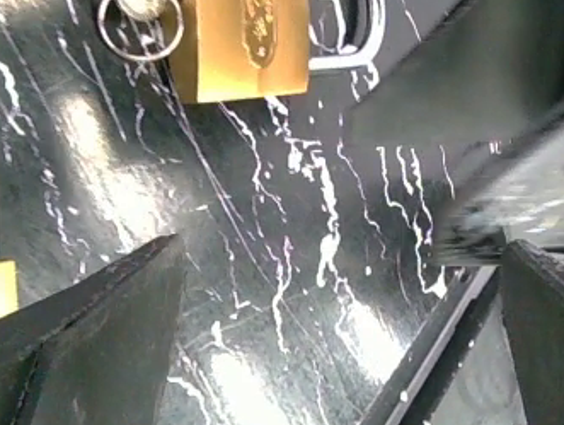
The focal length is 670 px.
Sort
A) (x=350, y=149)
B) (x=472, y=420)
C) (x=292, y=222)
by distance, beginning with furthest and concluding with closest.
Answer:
(x=472, y=420), (x=350, y=149), (x=292, y=222)

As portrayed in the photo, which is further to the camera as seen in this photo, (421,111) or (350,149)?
(350,149)

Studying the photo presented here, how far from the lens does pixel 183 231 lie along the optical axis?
0.214 meters

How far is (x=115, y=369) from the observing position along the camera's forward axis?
0.364 ft

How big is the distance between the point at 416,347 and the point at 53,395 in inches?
10.22

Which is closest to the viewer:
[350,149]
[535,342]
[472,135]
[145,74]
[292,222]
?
[535,342]

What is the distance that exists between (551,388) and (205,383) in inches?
5.38

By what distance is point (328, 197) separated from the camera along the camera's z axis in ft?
0.873

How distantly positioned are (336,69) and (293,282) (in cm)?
8.5

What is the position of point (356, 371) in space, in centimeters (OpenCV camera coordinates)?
(3.3, 6.8, 28.8)

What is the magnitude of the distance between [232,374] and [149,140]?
8.6 cm

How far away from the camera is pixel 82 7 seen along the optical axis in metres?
0.183

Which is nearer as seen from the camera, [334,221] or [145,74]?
[145,74]

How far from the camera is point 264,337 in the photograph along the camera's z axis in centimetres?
24.5

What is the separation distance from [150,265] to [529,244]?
77 millimetres

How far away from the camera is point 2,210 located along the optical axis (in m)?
0.172

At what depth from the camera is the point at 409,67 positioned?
21.2 centimetres

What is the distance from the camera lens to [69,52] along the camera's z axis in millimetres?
182

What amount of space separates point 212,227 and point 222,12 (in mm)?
70

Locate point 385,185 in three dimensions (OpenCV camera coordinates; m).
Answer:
(0.047, -0.012, 0.295)

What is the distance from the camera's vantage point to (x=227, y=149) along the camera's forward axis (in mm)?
225

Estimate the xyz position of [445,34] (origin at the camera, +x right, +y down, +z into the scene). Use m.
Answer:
(0.053, -0.058, 0.209)
